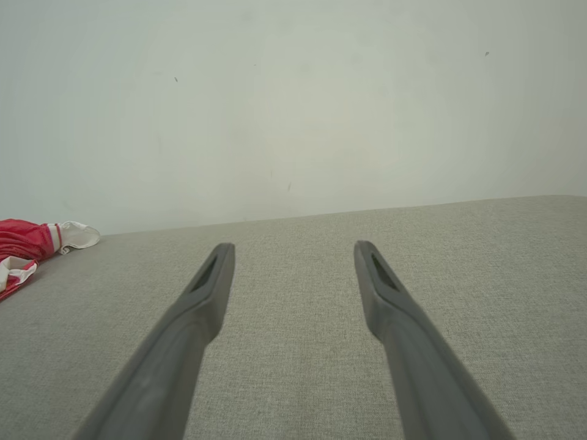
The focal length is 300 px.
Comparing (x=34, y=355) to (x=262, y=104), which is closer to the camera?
(x=34, y=355)

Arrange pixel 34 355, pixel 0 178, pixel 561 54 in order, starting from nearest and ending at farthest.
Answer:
pixel 34 355 < pixel 561 54 < pixel 0 178

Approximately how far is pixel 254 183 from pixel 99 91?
37.9cm

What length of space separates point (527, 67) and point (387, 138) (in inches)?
10.36

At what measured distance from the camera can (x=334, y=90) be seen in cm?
59.0

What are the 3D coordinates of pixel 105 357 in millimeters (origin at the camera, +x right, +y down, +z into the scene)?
(-173, 126, 268)

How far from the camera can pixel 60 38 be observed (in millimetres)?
633

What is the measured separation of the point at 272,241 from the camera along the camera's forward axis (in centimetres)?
42.0

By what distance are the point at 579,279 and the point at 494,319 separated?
105mm

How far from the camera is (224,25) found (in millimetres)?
578

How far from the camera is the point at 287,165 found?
0.663m

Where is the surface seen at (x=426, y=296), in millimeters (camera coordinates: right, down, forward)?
(122, 70, 264)

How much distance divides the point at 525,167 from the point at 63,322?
2.605 ft

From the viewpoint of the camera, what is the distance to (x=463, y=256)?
312mm

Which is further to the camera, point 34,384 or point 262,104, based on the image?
point 262,104

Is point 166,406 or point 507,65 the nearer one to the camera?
point 166,406

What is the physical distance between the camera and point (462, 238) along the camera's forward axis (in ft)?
1.136

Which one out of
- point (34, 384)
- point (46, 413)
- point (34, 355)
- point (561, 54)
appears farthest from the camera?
point (561, 54)

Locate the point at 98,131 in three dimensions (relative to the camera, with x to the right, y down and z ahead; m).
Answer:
(-0.441, -0.201, 0.700)

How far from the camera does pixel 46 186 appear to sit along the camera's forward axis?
78.4cm

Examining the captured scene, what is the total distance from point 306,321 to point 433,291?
0.122 meters

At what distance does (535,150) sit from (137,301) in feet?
2.380

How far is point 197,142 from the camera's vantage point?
0.675 m
